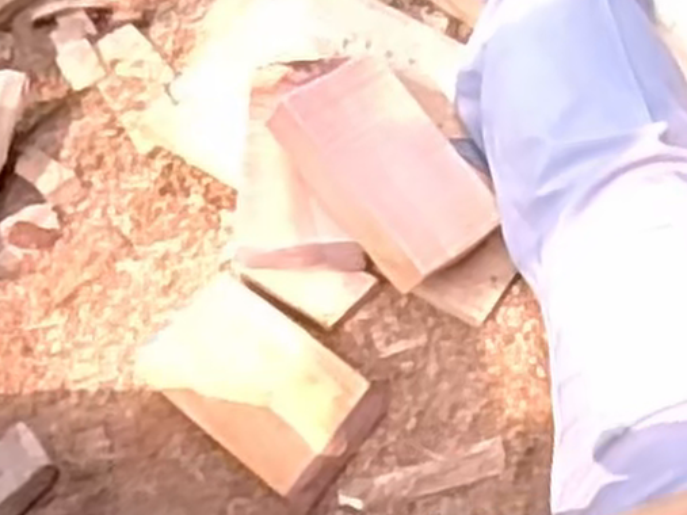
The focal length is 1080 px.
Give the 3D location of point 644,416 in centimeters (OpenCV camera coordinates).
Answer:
(15.5, 8.3, 54.9)

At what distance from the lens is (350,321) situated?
81.1 cm

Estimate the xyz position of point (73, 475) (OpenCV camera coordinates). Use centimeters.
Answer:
(-17.8, 14.7, 81.2)

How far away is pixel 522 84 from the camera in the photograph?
752mm

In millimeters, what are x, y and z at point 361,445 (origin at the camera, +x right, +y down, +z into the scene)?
(15, 125, 752)

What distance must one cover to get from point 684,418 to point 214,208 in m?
0.474

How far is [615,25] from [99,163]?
451mm

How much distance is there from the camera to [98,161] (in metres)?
0.958

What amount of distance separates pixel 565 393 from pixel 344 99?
10.59 inches

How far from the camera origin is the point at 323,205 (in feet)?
2.553

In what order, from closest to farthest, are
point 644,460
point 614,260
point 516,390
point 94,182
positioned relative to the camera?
1. point 644,460
2. point 614,260
3. point 516,390
4. point 94,182

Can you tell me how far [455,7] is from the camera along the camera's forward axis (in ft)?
3.119

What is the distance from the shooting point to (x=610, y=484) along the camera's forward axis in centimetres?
55.0

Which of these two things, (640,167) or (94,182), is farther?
(94,182)

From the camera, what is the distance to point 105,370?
87.3cm

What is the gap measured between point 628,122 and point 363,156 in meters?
0.180

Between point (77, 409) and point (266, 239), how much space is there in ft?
0.628

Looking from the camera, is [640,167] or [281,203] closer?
[640,167]

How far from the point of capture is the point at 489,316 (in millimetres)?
792

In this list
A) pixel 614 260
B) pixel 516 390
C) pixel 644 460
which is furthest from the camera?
pixel 516 390

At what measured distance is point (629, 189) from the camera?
2.123 ft

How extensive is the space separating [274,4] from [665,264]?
46.6 centimetres
